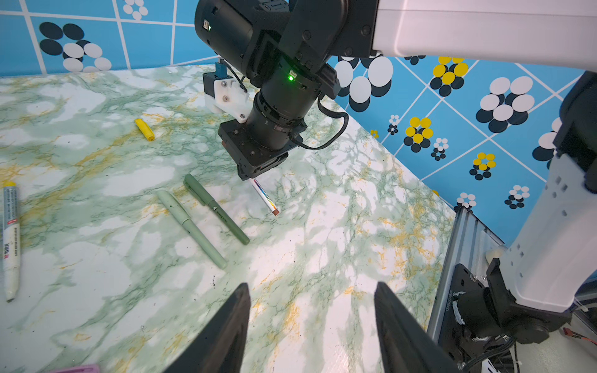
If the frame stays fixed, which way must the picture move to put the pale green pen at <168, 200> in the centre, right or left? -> right
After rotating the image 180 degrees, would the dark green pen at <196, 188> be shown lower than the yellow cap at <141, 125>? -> no
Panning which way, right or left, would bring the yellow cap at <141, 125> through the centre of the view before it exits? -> left
